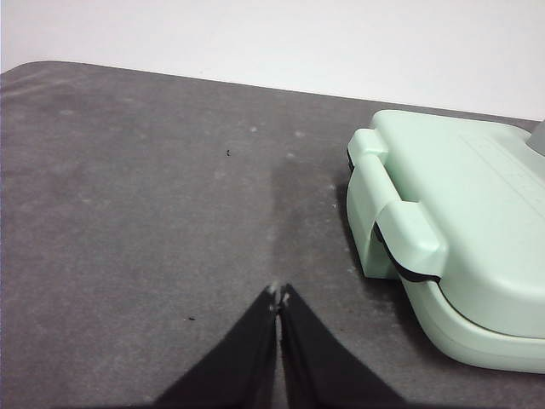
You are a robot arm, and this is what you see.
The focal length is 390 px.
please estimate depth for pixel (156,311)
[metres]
~0.256 m

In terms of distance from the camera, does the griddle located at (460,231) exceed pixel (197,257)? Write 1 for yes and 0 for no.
0

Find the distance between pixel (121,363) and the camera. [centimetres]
~22.4 cm

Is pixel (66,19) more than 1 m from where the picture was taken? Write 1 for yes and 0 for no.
0

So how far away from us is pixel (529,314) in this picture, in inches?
~7.7 in

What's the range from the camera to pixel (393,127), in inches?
~13.9 in

